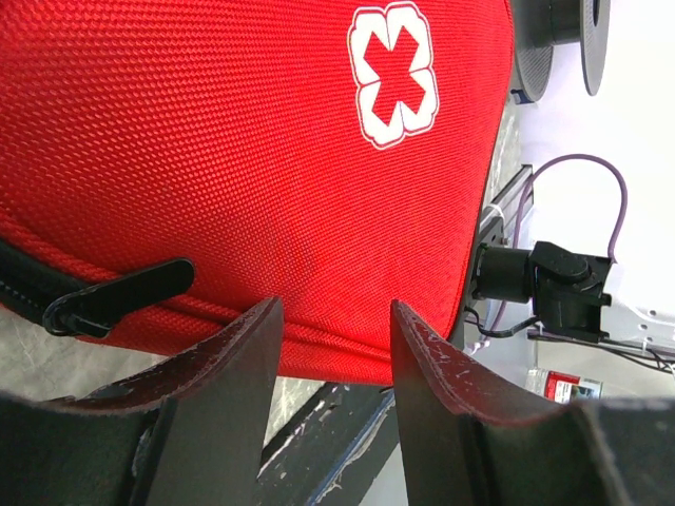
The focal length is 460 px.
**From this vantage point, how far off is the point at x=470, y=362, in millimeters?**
93 mm.

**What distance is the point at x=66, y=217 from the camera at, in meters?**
0.093 m.

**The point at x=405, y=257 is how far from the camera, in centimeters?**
20.8 cm.

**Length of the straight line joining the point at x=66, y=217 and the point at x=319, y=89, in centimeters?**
8.7 cm.

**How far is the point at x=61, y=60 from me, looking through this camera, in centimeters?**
8.7 cm.

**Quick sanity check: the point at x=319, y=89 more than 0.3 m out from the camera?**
Nope.

